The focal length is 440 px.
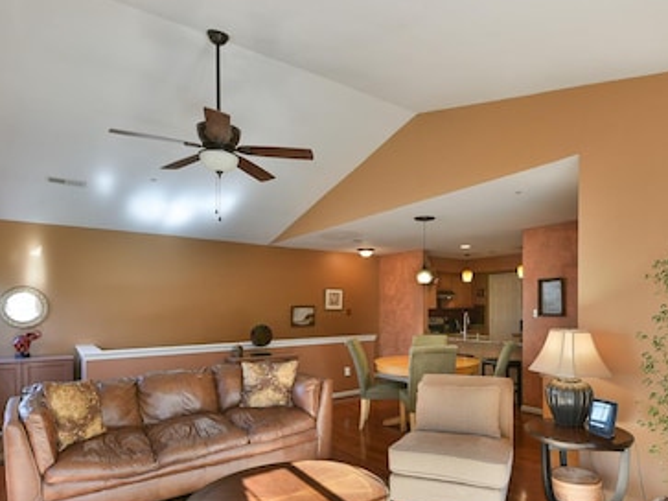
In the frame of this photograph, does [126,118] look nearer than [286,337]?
Yes

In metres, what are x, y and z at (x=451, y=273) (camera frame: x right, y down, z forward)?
(2.61, 0.55, 9.32)

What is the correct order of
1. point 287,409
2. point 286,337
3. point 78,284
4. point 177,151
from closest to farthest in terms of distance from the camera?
1. point 287,409
2. point 177,151
3. point 78,284
4. point 286,337

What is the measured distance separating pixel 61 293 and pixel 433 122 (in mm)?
5165

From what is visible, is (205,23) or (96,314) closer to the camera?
(205,23)

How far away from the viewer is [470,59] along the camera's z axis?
3022 mm

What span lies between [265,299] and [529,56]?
5661 millimetres

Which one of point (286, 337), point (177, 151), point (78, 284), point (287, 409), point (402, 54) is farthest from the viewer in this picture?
point (286, 337)

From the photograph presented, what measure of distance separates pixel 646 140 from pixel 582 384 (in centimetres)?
166

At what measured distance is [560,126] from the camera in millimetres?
3256

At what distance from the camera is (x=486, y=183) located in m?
3.77

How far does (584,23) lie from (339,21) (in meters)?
1.39

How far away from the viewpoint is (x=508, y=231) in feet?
18.8

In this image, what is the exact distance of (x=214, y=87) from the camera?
407 centimetres

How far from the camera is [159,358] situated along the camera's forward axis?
5512 millimetres

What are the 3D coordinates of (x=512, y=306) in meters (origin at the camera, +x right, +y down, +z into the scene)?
(3.73, 1.20, 8.65)

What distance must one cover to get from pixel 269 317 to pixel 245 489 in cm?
525

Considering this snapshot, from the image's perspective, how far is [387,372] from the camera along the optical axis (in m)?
4.74

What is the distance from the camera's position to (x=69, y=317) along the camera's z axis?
6126mm

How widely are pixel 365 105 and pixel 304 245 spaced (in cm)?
354

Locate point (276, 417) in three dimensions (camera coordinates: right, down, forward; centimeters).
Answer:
(-47, 144, 368)

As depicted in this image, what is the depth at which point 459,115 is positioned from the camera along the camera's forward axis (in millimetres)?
4104

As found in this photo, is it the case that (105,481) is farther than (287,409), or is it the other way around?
(287,409)
